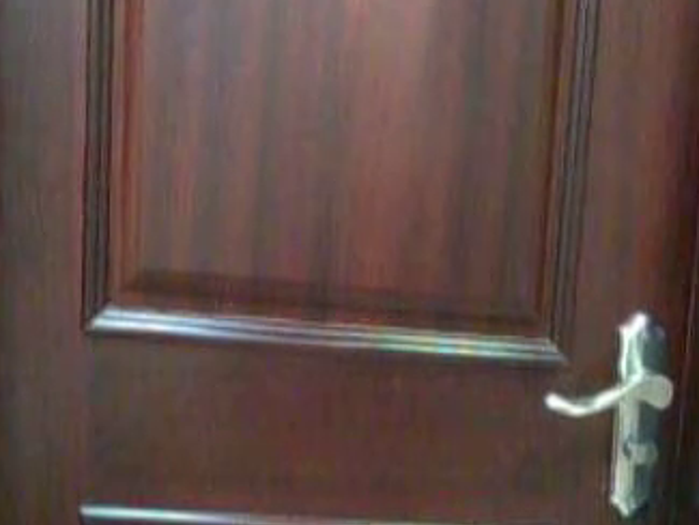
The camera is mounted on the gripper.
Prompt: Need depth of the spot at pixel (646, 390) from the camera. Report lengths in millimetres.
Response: The depth of the spot at pixel (646, 390) is 590 mm.

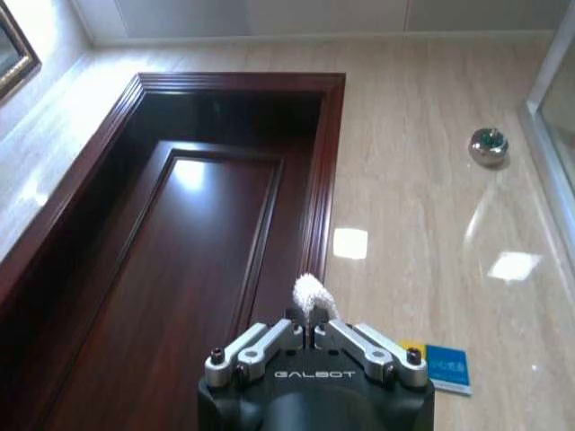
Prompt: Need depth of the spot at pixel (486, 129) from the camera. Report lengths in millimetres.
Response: The depth of the spot at pixel (486, 129) is 771 mm.

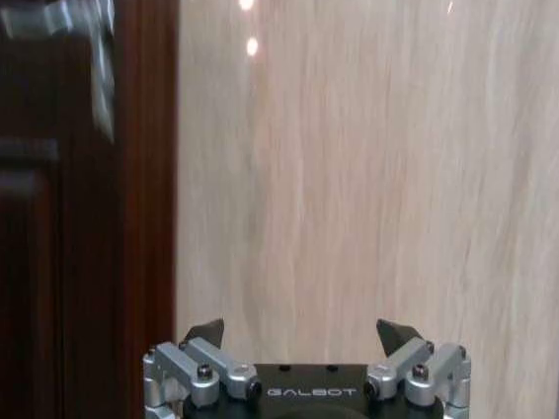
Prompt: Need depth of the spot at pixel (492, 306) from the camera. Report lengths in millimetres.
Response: The depth of the spot at pixel (492, 306) is 397 mm.

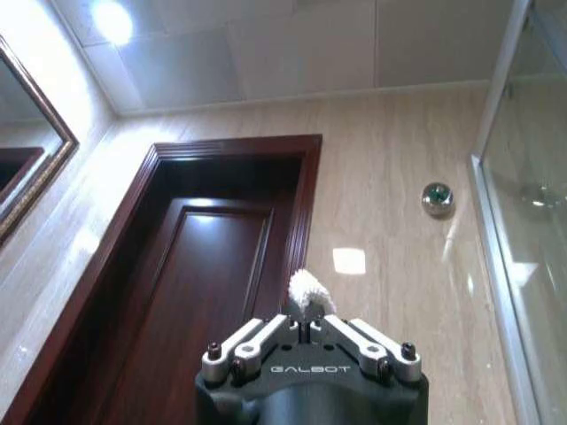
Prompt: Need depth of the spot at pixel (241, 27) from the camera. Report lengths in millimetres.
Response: The depth of the spot at pixel (241, 27) is 1193 mm.

